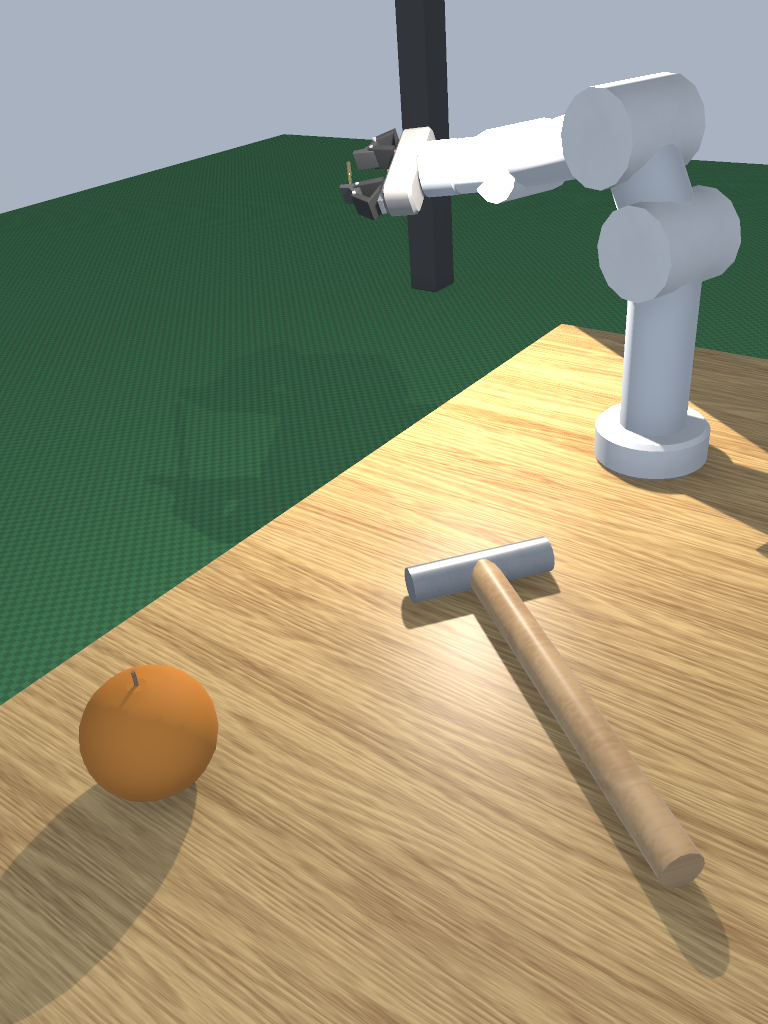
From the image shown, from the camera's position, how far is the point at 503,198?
39.48 inches

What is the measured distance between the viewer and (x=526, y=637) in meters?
0.608

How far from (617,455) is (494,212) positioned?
3467 millimetres

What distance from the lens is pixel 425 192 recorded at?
1.052 m

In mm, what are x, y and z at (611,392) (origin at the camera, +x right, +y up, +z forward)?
(238, 125, 971)

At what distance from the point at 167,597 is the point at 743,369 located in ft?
2.159

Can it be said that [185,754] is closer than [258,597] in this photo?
Yes

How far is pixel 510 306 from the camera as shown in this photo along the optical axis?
9.891ft

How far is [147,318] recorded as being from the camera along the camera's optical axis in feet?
10.407

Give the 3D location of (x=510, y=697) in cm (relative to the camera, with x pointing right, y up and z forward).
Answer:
(8.1, -11.9, 59.6)

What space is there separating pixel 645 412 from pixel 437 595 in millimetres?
266

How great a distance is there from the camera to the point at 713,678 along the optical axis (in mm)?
598

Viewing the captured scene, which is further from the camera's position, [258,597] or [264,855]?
[258,597]

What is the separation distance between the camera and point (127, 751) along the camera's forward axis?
0.503 m

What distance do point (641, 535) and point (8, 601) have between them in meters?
1.427

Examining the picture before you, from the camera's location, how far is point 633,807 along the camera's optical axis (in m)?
0.488

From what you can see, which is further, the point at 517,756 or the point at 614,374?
the point at 614,374
